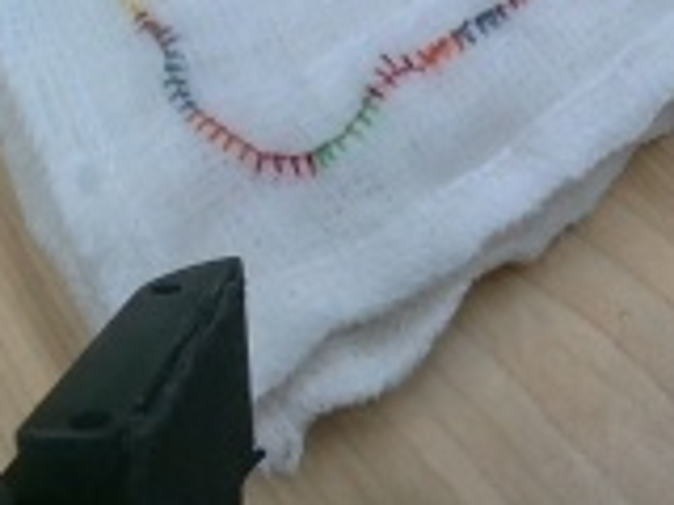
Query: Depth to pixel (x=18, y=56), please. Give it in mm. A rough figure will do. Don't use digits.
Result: one hundred sixty millimetres
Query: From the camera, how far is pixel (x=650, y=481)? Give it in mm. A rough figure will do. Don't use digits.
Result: one hundred forty-seven millimetres
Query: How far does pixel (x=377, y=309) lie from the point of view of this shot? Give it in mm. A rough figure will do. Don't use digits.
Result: one hundred forty-three millimetres
